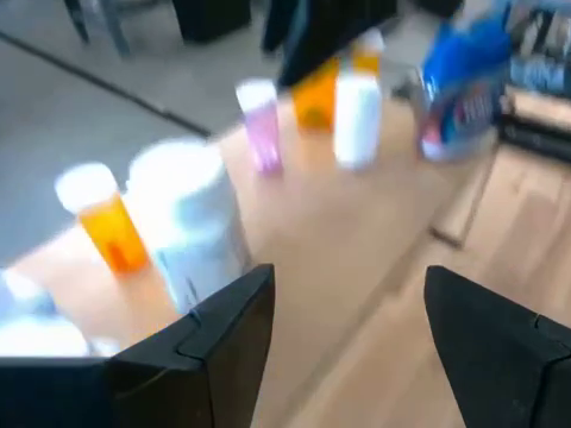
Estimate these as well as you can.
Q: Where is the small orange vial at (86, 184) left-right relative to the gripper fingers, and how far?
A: Left 13.2 centimeters.
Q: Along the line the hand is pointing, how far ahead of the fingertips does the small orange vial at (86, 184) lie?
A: 9.4 centimeters.
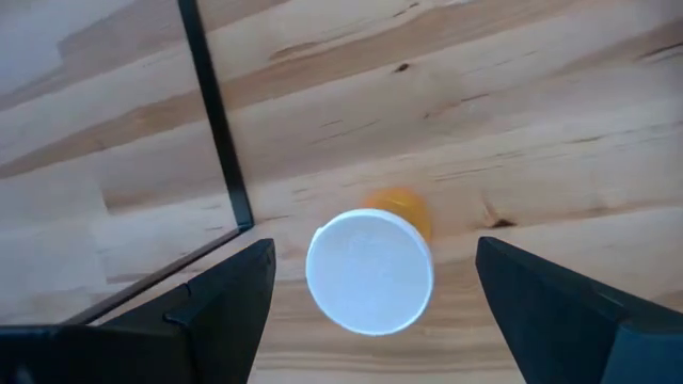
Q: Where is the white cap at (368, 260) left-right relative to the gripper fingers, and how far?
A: Left 0.4 centimeters.
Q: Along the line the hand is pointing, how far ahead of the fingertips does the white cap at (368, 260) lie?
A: 0.8 centimeters.
